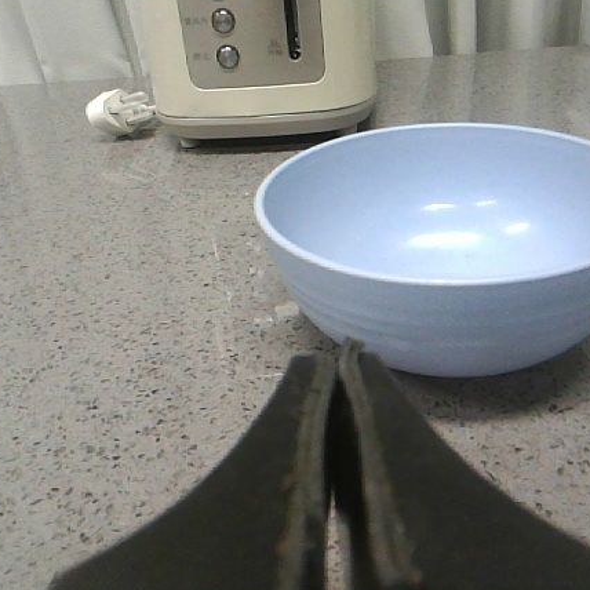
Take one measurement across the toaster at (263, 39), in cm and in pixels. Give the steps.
Physical size ~ 14.0 cm
Endpoints: (146, 44), (372, 35)
Apparent size = sqrt((372 - 146)**2 + (44 - 35)**2) = 226 px
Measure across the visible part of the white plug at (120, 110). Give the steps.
Physical size ~ 3.2 cm
Endpoints: (120, 90), (120, 134)
Apparent size = 134 - 90 = 44 px
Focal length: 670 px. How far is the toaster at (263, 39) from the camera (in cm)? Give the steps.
Depth = focal length * physical size / apparent size = 670 * 14.0 / 226 = 41.5 cm
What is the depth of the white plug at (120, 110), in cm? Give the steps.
Depth = focal length * physical size / apparent size = 670 * 3.2 / 44 = 48.7 cm
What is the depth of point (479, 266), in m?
0.278
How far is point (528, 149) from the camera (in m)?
0.278
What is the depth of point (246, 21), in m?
0.399
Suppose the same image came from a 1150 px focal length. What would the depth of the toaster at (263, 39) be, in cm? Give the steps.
Depth = focal length * physical size / apparent size = 1150 * 14.0 / 226 = 71.2 cm
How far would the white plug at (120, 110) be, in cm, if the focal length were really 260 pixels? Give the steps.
Depth = focal length * physical size / apparent size = 260 * 3.2 / 44 = 18.9 cm
